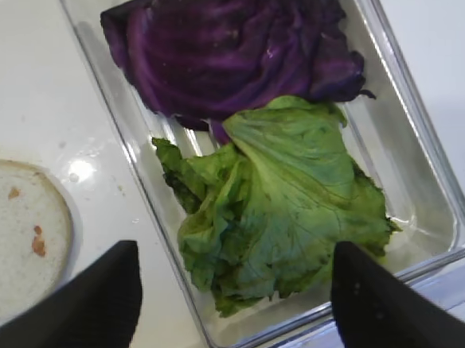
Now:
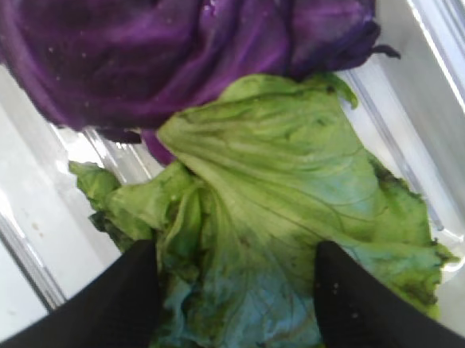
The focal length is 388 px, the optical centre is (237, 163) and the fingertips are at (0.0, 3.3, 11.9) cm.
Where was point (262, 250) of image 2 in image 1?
[278, 204]
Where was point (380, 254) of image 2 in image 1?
[351, 217]
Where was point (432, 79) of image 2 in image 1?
[396, 114]
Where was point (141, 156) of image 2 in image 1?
[198, 141]
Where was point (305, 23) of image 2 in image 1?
[320, 70]
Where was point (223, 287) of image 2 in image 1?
[251, 223]
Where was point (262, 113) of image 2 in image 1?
[289, 118]
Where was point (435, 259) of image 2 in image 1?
[386, 227]
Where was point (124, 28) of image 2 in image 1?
[218, 58]
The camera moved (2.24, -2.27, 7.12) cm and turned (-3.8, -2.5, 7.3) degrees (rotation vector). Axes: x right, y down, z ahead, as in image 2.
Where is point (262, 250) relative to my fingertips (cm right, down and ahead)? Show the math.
In image 1: (278, 204)
Lens distortion: small
Corrected for the turn = (278, 204) rotated by (3.8, 2.5, -7.3) degrees = (298, 172)
Disparity in y = 172 − 250 = -78 px
Pixels from centre = 172 − 163 = 9 px
Depth = (focal length × move down − pixels from centre × move ahead) ÷ disparity = (388 × (-2.27) − 9 × 7.12) ÷ (-78) = (-880.76 − 64.08) ÷ (-78) = -944.84 ÷ (-78) = 12.1 cm
Right of the camera = (x − centre x) × depth ÷ focal length = (262 − 237) × 12.1 ÷ 388 = 0.8 cm
Down from the camera = (y − centre y) × depth ÷ focal length = (250 − 163) × 12.1 ÷ 388 = 2.7 cm
From the fingertips = (right, down, depth) − fingertips = (0.8, 2.7, 12.1) − (0.0, 3.3, 11.9) = (0.8, -0.6, 0.2) cm
Between the fingers? yes
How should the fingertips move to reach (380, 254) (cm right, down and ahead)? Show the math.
In image 1: (351, 217)
Lens distortion: small
Corrected for the turn = (351, 217) rotated by (3.8, 2.5, -7.3) degrees = (373, 176)
Disparity in y = 176 − 254 = -78 px
Pixels from centre = 176 − 163 = 13 px
Depth = (focal length × move down − pixels from centre × move ahead) ÷ disparity = (388 × (-2.27) − 13 × 7.12) ÷ (-78) = (-880.76 − 92.56) ÷ (-78) = -973.32 ÷ (-78) = 12.5 cm
Right of the camera = (x − centre x) × depth ÷ focal length = (380 − 237) × 12.5 ÷ 388 = 4.6 cm
Down from the camera = (y − centre y) × depth ÷ focal length = (254 − 163) × 12.5 ÷ 388 = 2.9 cm
From the fingertips = (right, down, depth) − fingertips = (4.6, 2.9, 12.5) − (0.0, 3.3, 11.9) = (4.6, -0.4, 0.6) cm
Between the fingers? maybe
